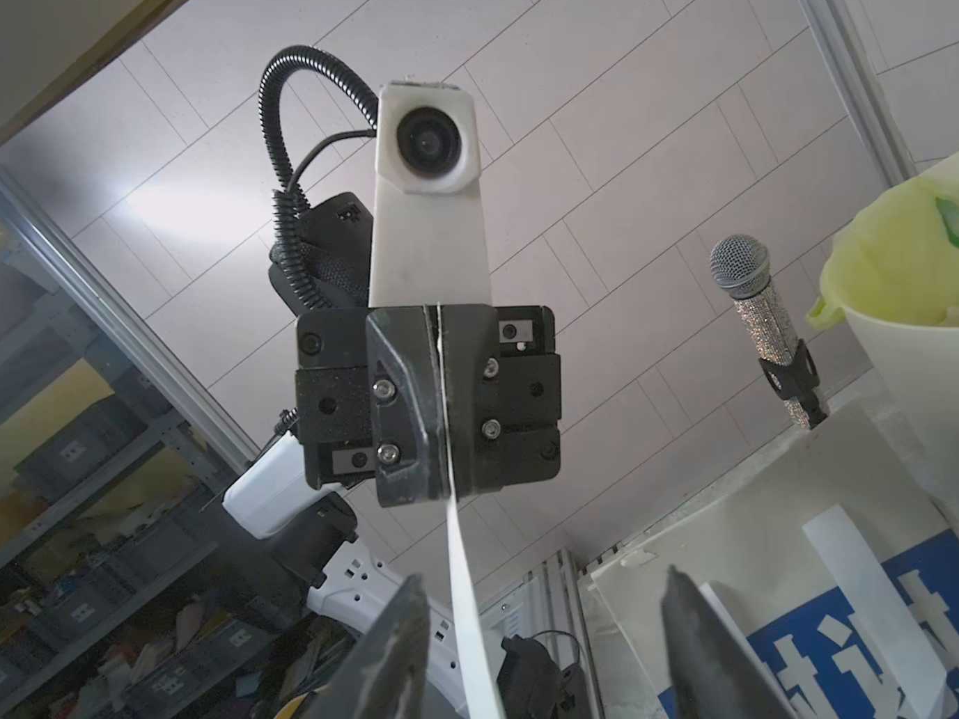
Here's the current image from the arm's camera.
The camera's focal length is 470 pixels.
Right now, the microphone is 15 inches from the gripper tips.
